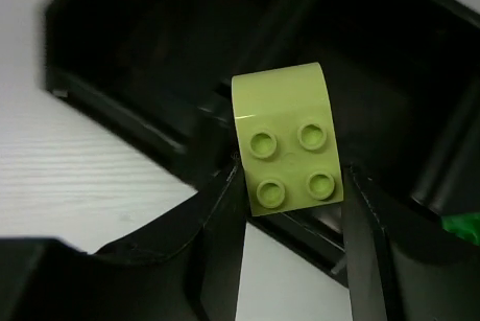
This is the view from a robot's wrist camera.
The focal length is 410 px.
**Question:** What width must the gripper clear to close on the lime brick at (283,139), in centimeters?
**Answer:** About 3 centimeters.

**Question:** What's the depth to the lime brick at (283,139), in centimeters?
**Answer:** Estimated at 13 centimeters.

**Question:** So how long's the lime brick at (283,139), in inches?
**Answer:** It measures roughly 2 inches.

